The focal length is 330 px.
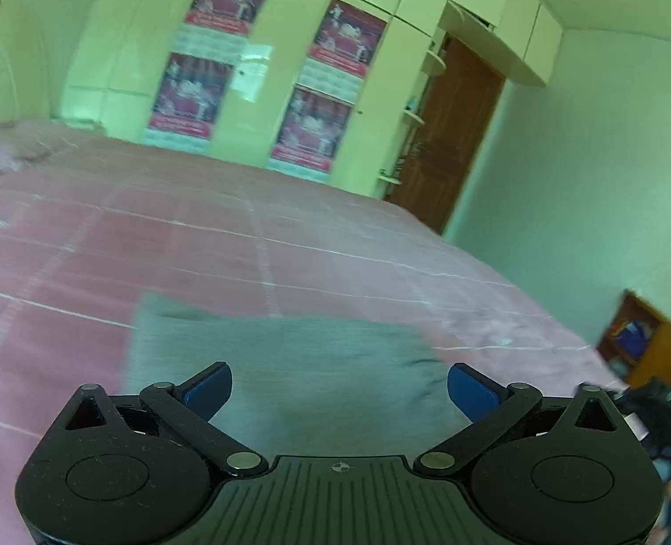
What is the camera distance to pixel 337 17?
4.723 ft

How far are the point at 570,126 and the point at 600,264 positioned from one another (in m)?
1.072

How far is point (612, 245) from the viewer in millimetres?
1644

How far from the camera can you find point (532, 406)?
0.250 feet

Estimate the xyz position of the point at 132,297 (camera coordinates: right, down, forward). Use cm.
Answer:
(-21.6, 2.4, 30.8)

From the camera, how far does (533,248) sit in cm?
220.2

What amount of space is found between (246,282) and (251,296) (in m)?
0.032

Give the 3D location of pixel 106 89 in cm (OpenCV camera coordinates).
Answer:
(-117.2, -95.3, 121.5)

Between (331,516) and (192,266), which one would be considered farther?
(192,266)

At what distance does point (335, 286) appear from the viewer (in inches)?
19.89

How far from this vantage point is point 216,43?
133.0 cm

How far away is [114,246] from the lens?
378mm

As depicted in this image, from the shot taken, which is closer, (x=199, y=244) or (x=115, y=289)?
(x=115, y=289)

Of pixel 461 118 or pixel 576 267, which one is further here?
pixel 461 118

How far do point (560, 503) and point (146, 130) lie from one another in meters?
1.885

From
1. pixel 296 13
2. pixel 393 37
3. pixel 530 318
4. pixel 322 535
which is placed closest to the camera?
pixel 322 535

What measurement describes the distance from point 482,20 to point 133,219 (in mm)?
2458

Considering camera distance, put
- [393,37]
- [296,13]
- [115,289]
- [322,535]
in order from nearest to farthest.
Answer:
[322,535], [115,289], [296,13], [393,37]

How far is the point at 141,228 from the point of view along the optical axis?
1.464 feet

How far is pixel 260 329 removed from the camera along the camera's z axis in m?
0.310

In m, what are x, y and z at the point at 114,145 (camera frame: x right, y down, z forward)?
(-0.763, -0.446, 0.908)

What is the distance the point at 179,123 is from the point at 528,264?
2494 mm

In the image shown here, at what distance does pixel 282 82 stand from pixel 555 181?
201.2 centimetres
